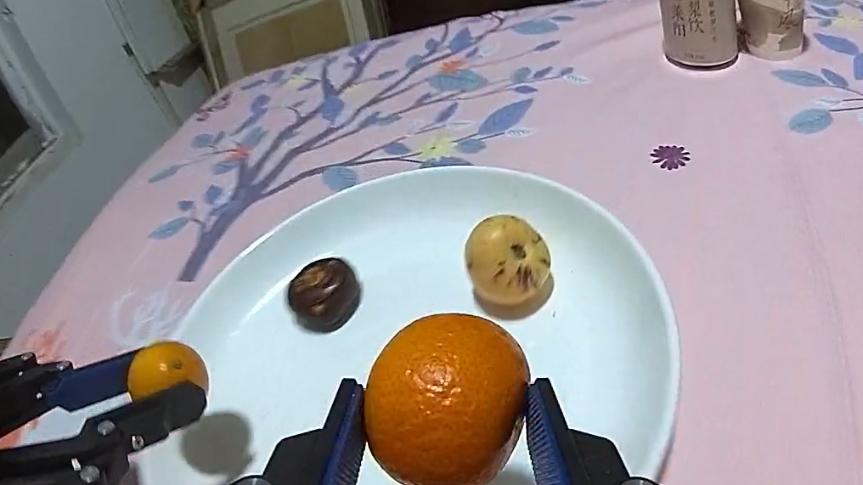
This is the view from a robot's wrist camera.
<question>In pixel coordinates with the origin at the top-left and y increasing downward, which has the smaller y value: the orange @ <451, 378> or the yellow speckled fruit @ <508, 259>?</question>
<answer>The yellow speckled fruit</answer>
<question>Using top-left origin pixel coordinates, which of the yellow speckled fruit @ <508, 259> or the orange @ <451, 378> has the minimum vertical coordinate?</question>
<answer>The yellow speckled fruit</answer>
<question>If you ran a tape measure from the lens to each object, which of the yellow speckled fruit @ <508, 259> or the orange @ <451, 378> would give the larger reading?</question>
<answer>The yellow speckled fruit</answer>
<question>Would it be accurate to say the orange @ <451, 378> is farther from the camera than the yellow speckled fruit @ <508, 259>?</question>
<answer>No</answer>
